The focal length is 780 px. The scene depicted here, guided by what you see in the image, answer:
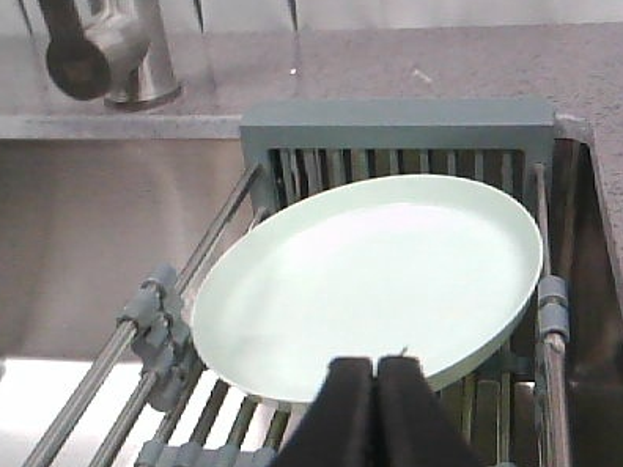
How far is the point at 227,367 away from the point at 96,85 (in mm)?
200

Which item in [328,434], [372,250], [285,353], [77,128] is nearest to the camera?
[328,434]

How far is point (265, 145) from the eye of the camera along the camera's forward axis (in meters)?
0.48

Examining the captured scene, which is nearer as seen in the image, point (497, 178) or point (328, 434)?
point (328, 434)

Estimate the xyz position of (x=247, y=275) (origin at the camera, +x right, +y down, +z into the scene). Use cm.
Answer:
(-3.4, 2.3, 43.0)

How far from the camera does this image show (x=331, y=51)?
579 mm

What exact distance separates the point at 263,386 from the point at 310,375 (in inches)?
0.84

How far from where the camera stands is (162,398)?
0.35 m

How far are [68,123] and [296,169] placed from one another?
15.0 centimetres

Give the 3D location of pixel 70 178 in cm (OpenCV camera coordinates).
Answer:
(-15.6, -3.6, 52.6)

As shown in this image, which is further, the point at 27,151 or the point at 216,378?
the point at 27,151

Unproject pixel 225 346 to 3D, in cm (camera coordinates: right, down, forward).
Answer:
(-4.1, 5.4, 38.2)

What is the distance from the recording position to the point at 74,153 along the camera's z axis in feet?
1.69

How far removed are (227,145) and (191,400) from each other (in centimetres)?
17.4

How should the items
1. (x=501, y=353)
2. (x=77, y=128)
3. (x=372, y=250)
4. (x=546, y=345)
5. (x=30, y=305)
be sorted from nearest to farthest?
(x=546, y=345)
(x=501, y=353)
(x=372, y=250)
(x=77, y=128)
(x=30, y=305)

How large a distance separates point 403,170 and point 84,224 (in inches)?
8.69

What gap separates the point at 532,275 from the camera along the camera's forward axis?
1.122 ft

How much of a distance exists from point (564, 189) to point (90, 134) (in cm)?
29.4

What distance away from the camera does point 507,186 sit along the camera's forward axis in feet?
1.48

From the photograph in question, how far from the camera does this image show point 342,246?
1.434 ft

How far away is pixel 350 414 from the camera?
96 millimetres

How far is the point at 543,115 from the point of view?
0.43 m

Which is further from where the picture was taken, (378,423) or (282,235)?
(282,235)
